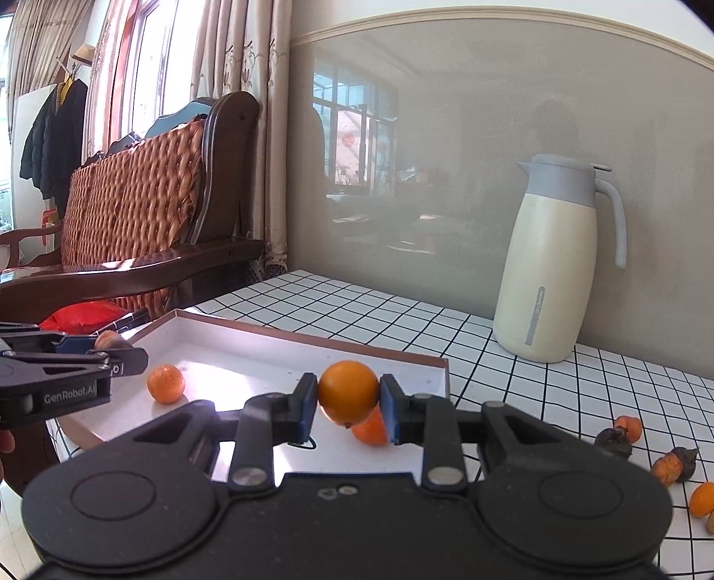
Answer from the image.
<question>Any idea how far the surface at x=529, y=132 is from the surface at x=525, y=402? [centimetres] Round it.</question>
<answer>41 cm.</answer>
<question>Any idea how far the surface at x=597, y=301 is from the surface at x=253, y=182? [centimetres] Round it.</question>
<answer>73 cm.</answer>
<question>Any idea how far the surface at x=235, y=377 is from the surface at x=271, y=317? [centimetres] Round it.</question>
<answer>17 cm.</answer>
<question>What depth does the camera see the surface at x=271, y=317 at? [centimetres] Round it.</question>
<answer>50 cm.</answer>
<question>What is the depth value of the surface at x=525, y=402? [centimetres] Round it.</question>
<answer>32 cm.</answer>
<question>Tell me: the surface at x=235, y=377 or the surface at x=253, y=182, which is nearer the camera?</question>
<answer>The surface at x=235, y=377.</answer>
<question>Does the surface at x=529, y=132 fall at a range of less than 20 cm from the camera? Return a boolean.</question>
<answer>False</answer>
